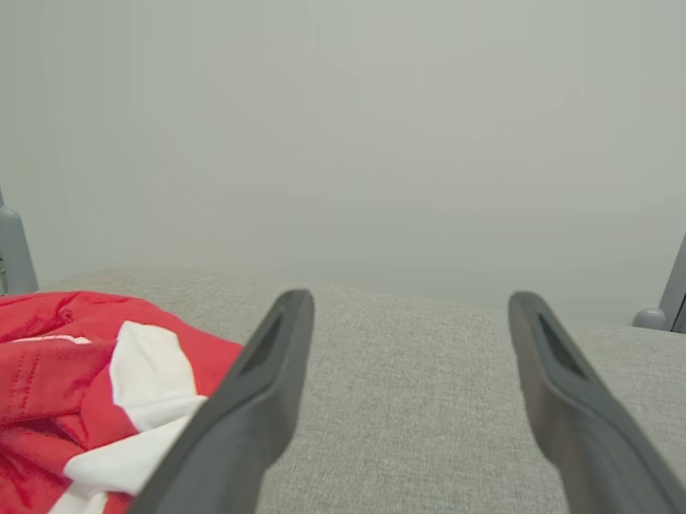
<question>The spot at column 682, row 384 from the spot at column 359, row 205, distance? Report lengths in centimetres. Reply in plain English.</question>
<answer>The straight-line distance between the spot at column 682, row 384 and the spot at column 359, row 205 is 46.8 centimetres.</answer>
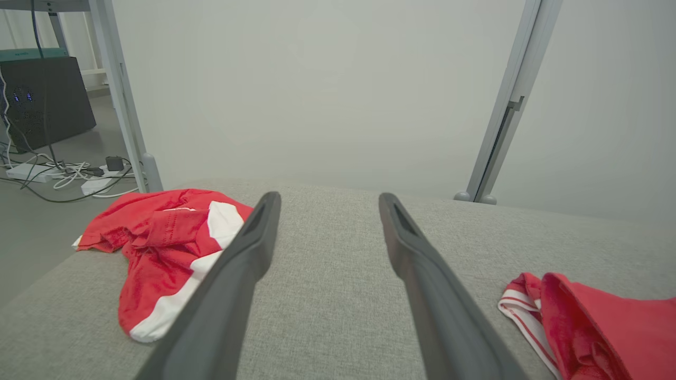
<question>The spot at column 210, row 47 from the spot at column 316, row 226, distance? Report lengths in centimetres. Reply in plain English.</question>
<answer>The straight-line distance between the spot at column 210, row 47 and the spot at column 316, row 226 is 57.6 centimetres.</answer>
